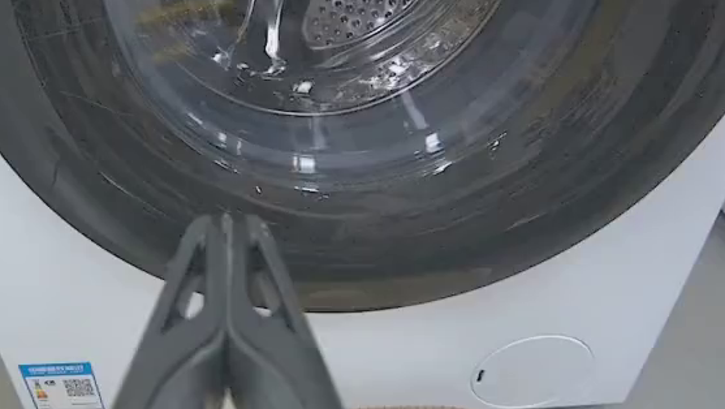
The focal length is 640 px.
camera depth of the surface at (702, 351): 0.803 m
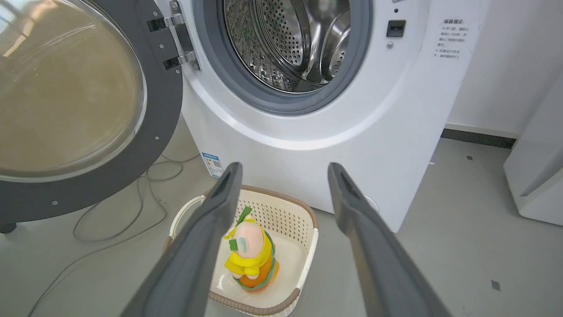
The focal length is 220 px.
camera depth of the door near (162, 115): 0.466 m
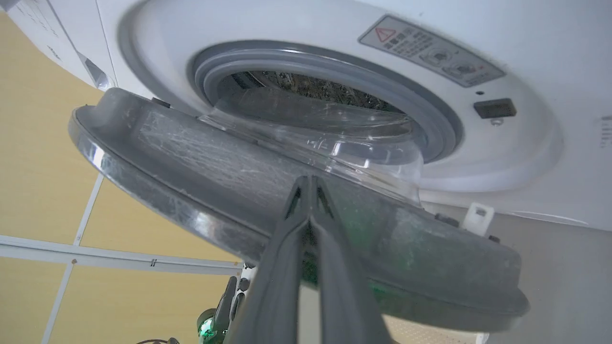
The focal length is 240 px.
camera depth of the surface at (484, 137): 0.205 m
